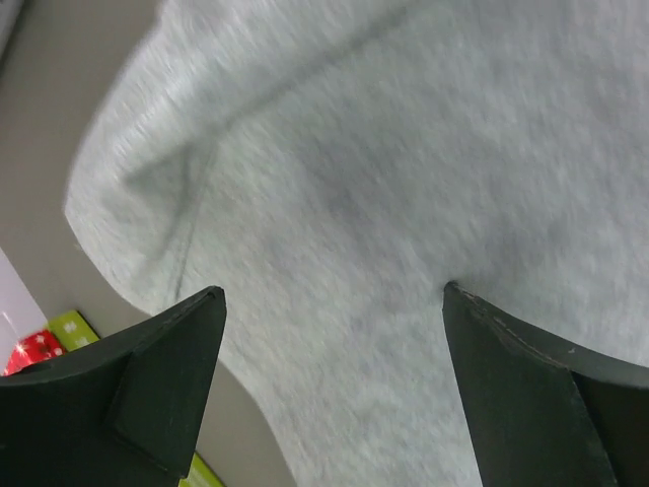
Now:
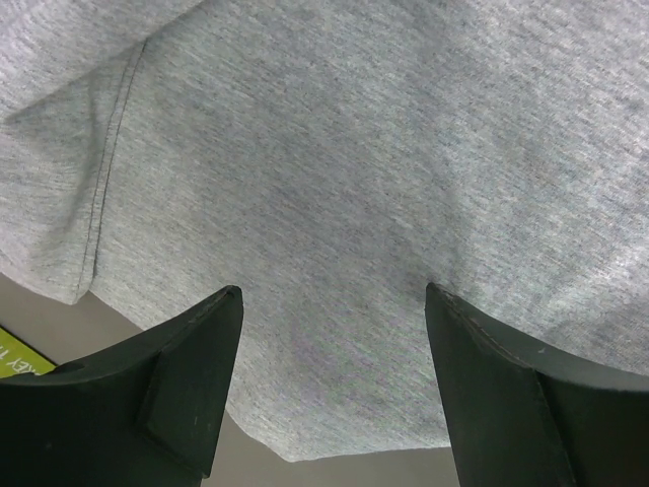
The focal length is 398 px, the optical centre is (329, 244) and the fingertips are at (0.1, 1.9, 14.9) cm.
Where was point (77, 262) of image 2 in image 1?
[165, 286]
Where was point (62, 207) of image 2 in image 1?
[157, 243]
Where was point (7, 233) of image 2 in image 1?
[118, 259]
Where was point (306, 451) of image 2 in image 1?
out of view
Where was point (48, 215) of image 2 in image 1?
[146, 248]
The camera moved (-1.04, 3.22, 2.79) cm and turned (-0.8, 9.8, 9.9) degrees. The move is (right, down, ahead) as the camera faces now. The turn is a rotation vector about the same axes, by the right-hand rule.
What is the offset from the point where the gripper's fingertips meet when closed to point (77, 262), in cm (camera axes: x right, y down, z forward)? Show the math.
In image 1: (165, 286)
Lens distortion: small
Corrected for the turn = (165, 286) rotated by (0.8, -9.8, -9.9) degrees = (90, 320)
Shift in y = 320 - 262 = 58 px
Pixels from centre = 320 - 244 = 76 px
Depth = (focal length * move down - pixels from centre * move ahead) / shift = (398 * 3.22 - 76 * 2.79) / 58 = (1281.56 - 212.04) / 58 = 1069.52 / 58 = 18.4 cm
Right of the camera ~ -11.8 cm
Down from the camera ~ 0.9 cm
Offset = (right, down, depth) - fingertips = (-11.8, 0.9, 18.4) - (0.1, 1.9, 14.9) = (-11.9, -1.0, 3.5) cm
Would the fingertips close on that exact spot? no
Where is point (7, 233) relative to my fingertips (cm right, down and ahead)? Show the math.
In image 1: (118, 259)
Lens distortion: small
Corrected for the turn = (118, 259) rotated by (0.8, -9.8, -9.9) degrees = (28, 301)
Shift in y = 301 - 233 = 68 px
Pixels from centre = 301 - 244 = 57 px
Depth = (focal length * move down - pixels from centre * move ahead) / shift = (398 * 3.22 - 57 * 2.79) / 68 = (1281.56 - 159.03) / 68 = 1122.53 / 68 = 16.5 cm
Right of the camera ~ -13.6 cm
Down from the camera ~ -0.4 cm
Offset = (right, down, depth) - fingertips = (-13.6, -0.4, 16.5) - (0.1, 1.9, 14.9) = (-13.7, -2.3, 1.6) cm
Would the fingertips close on that exact spot? no
